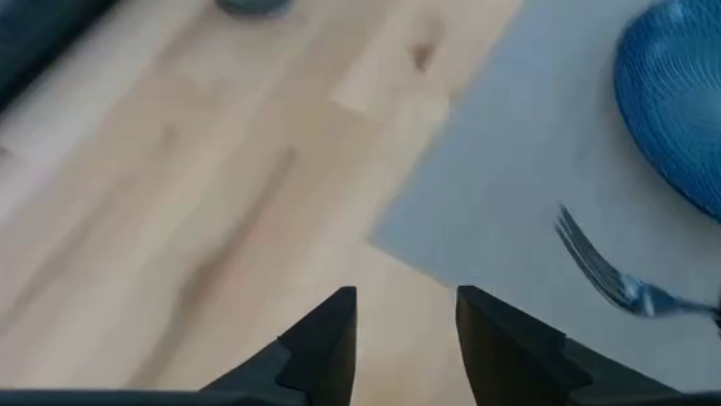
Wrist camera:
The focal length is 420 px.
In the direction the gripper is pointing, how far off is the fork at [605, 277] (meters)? 0.137 m or so.
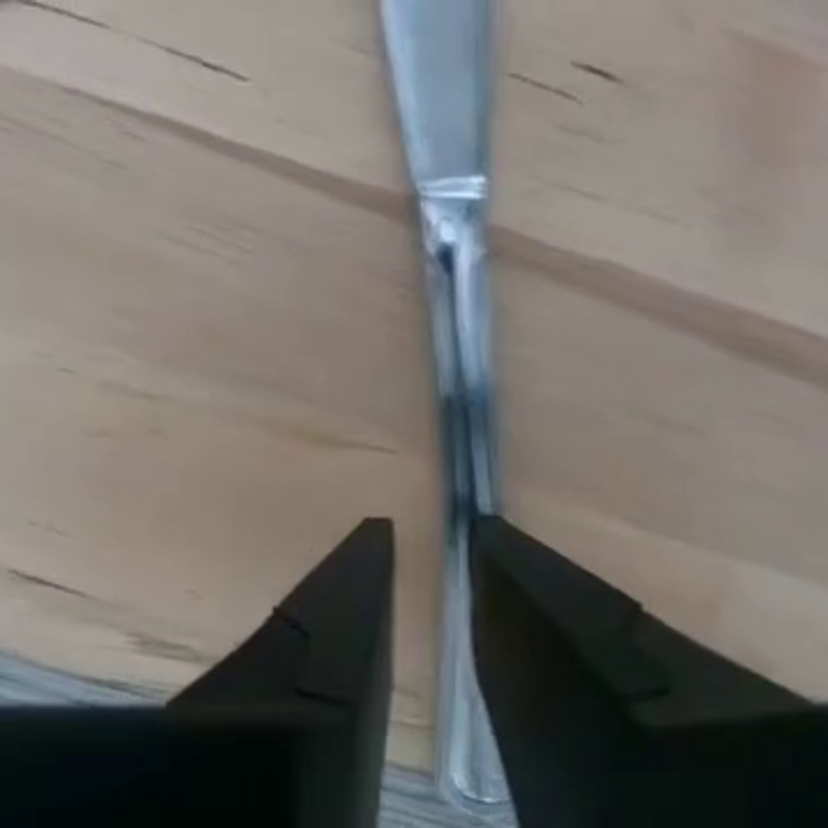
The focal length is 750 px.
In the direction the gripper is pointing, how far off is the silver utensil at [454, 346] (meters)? 0.032 m or so.
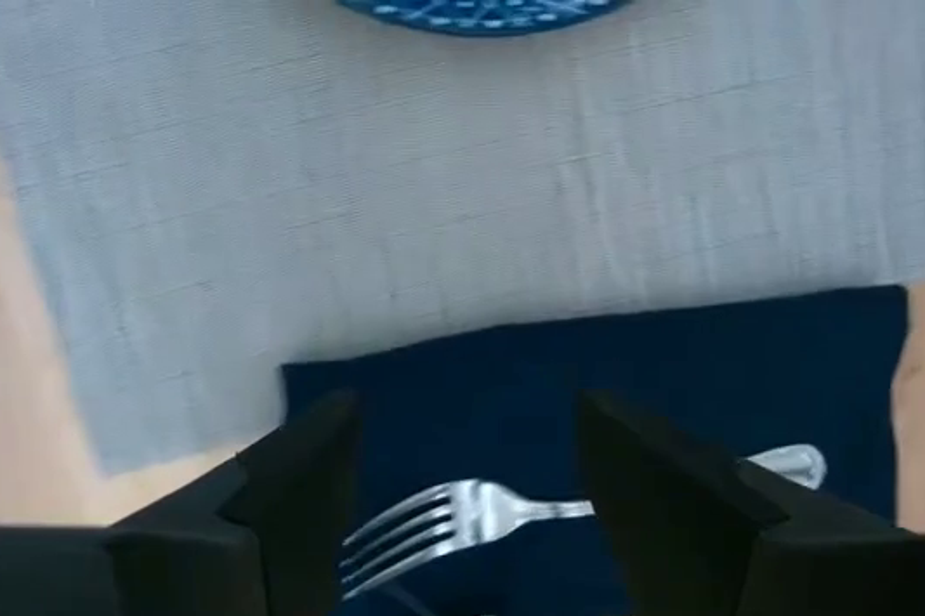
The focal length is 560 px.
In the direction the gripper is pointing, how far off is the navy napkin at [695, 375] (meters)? 0.097 m or so.
